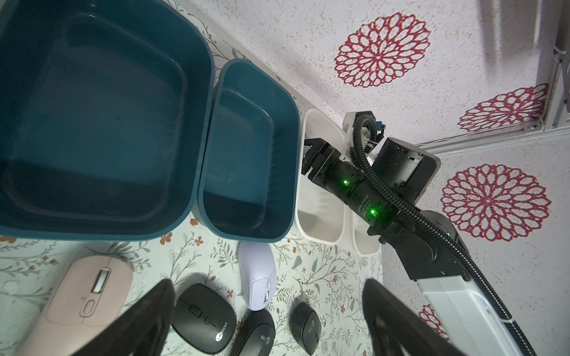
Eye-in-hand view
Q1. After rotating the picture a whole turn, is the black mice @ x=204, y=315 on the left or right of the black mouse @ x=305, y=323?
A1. left

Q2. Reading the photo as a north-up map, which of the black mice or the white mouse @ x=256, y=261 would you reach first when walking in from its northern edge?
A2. the white mouse

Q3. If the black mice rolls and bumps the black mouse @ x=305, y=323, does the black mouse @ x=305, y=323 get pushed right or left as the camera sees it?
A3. right

